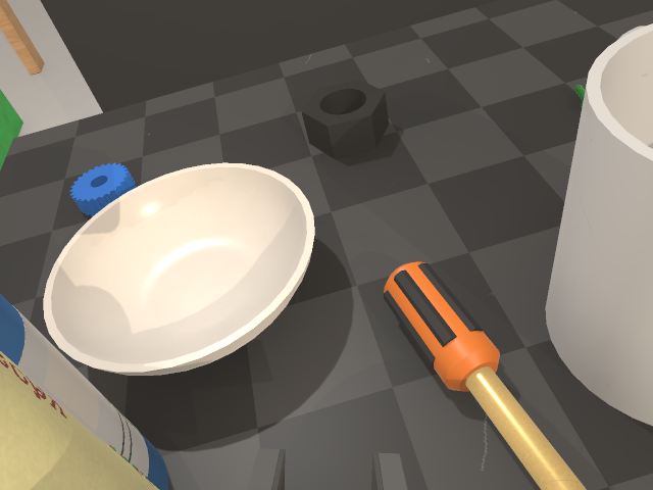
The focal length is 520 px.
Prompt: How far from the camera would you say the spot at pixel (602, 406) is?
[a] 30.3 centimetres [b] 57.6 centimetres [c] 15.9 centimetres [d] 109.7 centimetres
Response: [c]

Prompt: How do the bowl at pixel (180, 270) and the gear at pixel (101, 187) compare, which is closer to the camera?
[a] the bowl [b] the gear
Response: [a]

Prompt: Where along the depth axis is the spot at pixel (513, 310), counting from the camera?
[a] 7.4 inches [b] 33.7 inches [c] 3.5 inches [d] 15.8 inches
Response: [a]

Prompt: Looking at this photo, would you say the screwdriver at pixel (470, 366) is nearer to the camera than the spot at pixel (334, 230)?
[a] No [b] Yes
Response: [b]

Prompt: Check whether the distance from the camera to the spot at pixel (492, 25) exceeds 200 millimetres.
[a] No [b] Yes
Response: [b]

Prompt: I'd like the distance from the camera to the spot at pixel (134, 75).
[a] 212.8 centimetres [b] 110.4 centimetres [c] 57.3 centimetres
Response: [c]

